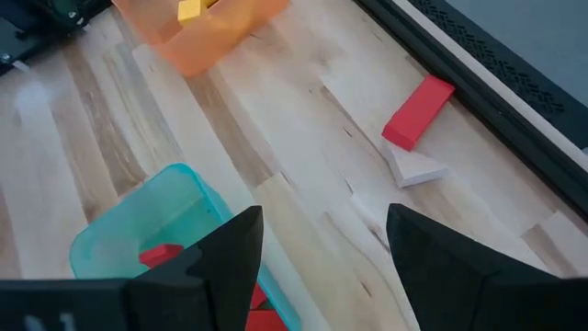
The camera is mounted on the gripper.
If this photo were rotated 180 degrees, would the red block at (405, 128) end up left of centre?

yes

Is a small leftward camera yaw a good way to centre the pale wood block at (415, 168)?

no

